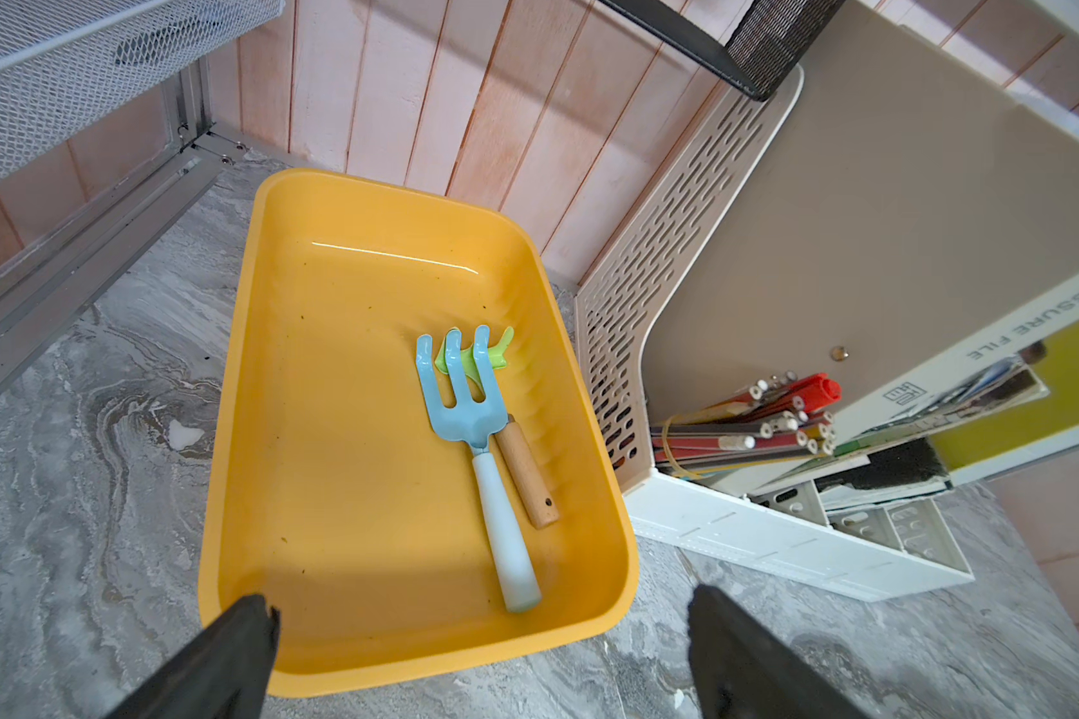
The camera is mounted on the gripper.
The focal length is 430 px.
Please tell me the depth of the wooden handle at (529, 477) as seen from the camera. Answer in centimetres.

33.4 cm

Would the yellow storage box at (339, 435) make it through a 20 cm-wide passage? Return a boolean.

false

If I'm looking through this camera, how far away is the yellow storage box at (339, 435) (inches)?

12.6 in

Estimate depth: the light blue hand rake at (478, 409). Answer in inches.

14.0 in

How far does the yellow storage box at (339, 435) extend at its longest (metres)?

0.348 m

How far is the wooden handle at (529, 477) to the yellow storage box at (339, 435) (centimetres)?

14.6 cm

